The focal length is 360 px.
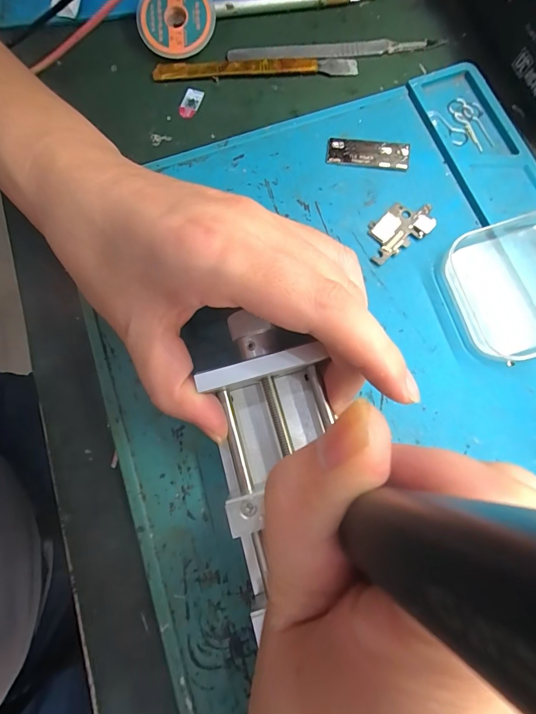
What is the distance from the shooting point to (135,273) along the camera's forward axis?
0.407 feet

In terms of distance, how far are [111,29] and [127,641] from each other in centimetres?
33.2

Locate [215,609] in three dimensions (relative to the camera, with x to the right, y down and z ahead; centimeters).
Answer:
(-2.2, 10.4, 15.7)

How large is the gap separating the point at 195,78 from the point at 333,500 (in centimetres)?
23.9

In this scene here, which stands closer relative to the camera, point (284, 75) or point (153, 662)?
point (153, 662)

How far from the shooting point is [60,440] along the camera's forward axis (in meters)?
0.17

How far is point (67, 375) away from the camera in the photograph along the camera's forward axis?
175 millimetres

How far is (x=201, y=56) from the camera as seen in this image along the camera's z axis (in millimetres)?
199

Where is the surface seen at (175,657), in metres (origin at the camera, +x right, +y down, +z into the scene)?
(-0.038, 0.119, 0.153)

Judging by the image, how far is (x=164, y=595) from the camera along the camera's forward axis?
157 mm

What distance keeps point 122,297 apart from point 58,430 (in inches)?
3.19

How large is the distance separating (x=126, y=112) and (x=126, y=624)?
0.875 feet

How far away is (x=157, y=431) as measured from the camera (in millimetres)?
168

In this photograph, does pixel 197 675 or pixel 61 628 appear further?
pixel 61 628

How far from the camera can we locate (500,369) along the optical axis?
0.578 feet

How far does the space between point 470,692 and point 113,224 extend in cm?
14.4

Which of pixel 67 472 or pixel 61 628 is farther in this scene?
pixel 61 628

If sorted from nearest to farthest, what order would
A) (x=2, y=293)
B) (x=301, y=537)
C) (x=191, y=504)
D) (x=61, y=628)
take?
(x=301, y=537) < (x=191, y=504) < (x=61, y=628) < (x=2, y=293)

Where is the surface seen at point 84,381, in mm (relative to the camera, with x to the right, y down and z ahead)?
(-90, 11, 175)

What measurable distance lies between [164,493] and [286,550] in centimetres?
9.6

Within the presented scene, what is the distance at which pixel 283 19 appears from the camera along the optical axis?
20.7cm

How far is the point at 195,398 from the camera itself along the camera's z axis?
0.14m

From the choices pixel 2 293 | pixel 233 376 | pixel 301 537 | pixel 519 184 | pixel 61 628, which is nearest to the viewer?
pixel 301 537
